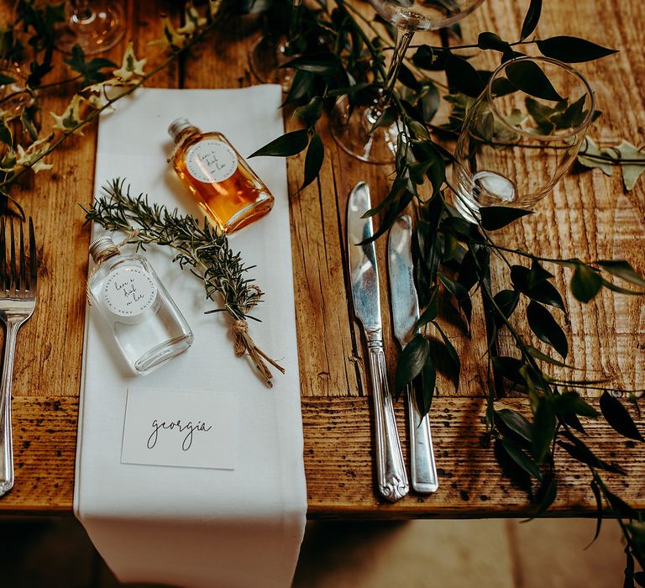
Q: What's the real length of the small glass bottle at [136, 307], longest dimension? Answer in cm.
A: about 10 centimeters
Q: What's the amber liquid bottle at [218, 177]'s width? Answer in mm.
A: about 46 millimeters
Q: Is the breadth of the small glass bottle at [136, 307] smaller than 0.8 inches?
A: no
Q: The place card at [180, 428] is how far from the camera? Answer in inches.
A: about 24 inches
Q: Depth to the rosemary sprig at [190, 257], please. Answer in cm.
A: about 65 centimeters
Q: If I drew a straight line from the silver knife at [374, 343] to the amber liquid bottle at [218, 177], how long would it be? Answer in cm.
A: about 17 centimeters
